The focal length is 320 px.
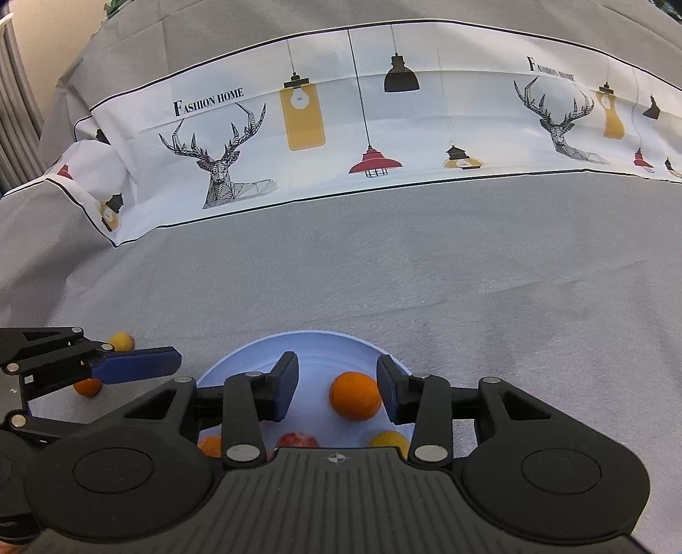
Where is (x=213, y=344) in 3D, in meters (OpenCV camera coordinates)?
(-0.119, 0.056, 0.287)

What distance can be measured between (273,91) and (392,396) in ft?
1.655

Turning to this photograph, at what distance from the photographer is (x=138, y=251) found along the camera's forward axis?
410 mm

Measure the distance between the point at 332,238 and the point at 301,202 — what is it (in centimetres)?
9.8

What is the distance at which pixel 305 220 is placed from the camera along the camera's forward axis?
39.4cm

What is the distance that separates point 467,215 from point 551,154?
0.877 feet

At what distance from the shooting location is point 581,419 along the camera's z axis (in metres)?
0.175

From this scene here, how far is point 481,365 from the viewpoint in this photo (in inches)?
8.98

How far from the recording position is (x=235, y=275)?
1.139 feet

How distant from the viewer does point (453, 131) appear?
17.96 inches

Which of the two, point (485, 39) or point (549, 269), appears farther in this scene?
point (485, 39)

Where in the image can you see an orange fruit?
[88, 387]

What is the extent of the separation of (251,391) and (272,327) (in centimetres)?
20.8

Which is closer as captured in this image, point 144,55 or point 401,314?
point 401,314

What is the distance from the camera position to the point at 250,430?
0.065m

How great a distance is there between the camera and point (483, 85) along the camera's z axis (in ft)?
1.337

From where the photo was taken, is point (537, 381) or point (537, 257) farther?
point (537, 257)

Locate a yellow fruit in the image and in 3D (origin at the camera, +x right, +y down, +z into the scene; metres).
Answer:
(122, 341), at (-0.232, 0.060, 0.283)

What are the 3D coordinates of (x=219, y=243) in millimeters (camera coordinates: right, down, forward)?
(-153, -56, 392)
